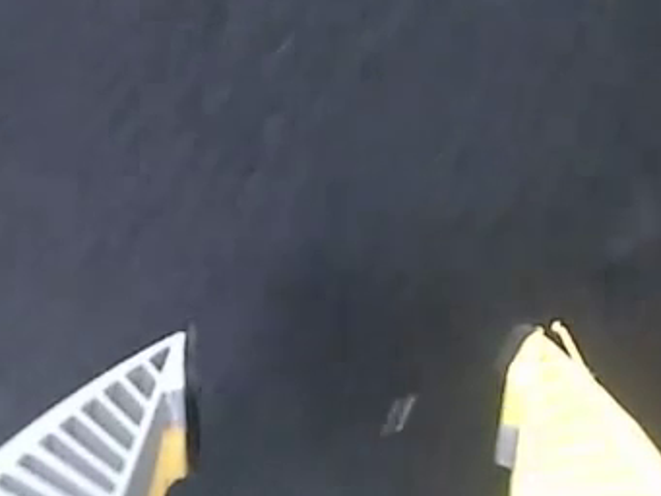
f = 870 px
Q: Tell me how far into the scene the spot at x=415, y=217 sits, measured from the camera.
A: ~0.17 m
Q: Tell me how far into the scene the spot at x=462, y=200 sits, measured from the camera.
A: ~0.17 m
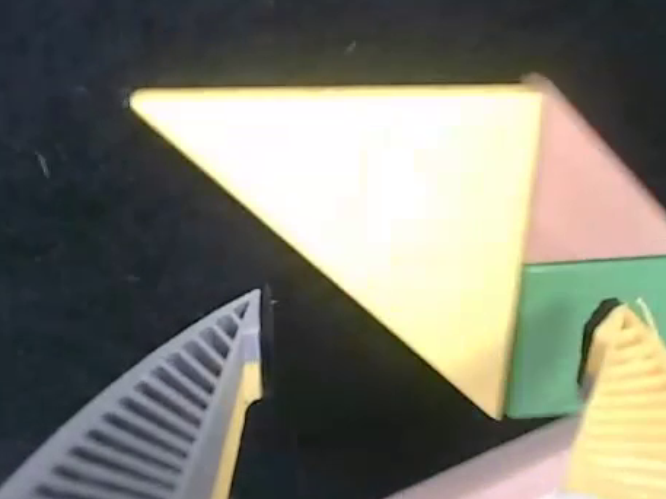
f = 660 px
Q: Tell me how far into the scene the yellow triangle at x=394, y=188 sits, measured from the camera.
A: ~0.14 m
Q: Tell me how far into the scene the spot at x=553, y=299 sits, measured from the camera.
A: ~0.15 m
